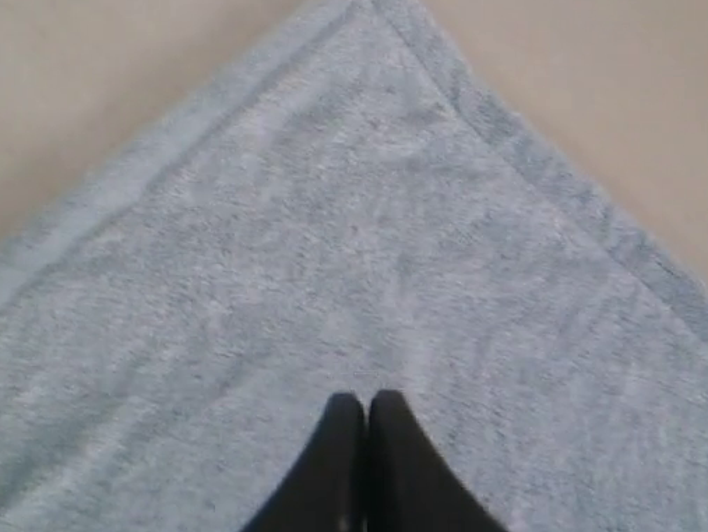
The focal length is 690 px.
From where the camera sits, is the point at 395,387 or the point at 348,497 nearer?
the point at 348,497

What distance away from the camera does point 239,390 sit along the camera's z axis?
0.24 metres

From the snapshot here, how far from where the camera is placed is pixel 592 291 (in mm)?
275

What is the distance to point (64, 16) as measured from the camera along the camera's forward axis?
276 mm

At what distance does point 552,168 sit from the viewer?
28.3 cm

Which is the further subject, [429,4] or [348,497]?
[429,4]

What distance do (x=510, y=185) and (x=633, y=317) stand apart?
7.3 cm

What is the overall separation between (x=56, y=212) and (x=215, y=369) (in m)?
0.08

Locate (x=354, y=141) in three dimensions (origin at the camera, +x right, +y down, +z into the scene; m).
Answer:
(0.000, -0.050, 0.276)

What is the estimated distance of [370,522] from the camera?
107mm

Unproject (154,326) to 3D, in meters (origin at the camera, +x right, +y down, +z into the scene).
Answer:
(-0.070, 0.021, 0.245)

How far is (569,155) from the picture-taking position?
287mm

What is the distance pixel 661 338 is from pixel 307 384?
0.14 meters

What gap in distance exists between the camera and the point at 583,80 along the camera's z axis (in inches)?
11.74

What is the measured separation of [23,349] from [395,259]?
0.442 feet

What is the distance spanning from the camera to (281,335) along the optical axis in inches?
9.85

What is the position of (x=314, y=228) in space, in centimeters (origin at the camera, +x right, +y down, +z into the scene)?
(-1.5, -1.5, 26.5)

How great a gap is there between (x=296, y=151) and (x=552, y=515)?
0.17m

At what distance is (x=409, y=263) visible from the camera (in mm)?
268

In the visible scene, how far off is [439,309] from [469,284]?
0.66 inches
